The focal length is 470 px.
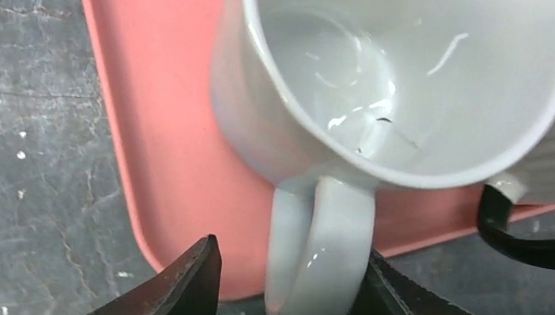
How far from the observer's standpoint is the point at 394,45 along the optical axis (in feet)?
0.550

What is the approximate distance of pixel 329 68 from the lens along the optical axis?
17.2 cm

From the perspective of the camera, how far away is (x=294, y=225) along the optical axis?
138 millimetres

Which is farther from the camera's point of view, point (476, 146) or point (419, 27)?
point (419, 27)

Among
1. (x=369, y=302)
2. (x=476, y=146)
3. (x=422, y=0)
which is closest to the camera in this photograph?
(x=369, y=302)

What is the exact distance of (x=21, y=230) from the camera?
0.543 ft

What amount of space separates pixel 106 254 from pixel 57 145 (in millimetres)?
43

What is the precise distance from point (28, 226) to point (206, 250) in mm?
79

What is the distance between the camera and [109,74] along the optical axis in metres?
0.171

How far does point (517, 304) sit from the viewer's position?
0.694 ft

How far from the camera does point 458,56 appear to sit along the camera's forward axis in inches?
5.88

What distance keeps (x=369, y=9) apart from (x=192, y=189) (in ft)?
0.297

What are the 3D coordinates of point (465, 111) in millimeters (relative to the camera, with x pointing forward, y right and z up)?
(141, 56, 14)

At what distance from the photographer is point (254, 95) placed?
110 mm

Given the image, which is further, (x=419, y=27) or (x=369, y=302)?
(x=419, y=27)

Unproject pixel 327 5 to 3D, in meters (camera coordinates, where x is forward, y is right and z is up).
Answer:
(0.167, 0.017, 0.052)

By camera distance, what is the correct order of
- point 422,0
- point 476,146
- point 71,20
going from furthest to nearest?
point 71,20 > point 422,0 > point 476,146

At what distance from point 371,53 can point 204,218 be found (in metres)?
0.087

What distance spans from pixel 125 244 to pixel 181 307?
9.2cm

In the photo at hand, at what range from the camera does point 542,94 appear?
119 mm

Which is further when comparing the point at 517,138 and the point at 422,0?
the point at 422,0

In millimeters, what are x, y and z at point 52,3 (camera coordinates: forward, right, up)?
(178, -82, 56)

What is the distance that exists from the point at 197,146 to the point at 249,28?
0.304ft
